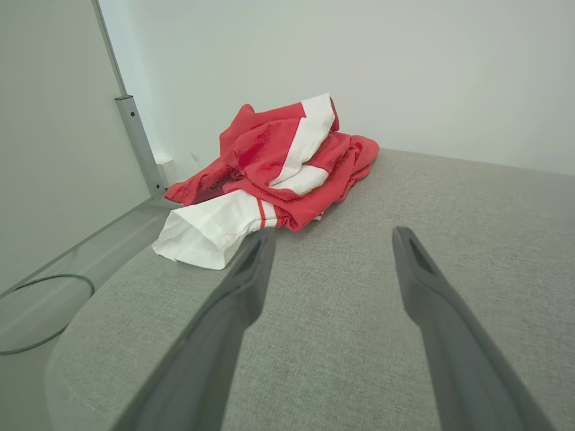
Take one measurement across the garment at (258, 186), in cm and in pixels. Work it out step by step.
Physical size ≈ 22.3 cm
Opposite edges: (184, 261), (335, 110)
Apparent size = sqrt((335 - 184)^2 + (261 - 110)^2) = 214 px
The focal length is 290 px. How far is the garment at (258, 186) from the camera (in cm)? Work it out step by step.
Distance from the camera = focal length * physical size / apparent size = 290 * 22.3 / 214 = 30.2 cm
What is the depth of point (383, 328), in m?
0.215
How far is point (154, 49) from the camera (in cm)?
76.5
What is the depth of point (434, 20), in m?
0.536
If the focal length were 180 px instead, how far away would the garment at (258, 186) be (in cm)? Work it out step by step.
Distance from the camera = focal length * physical size / apparent size = 180 * 22.3 / 214 = 18.8 cm
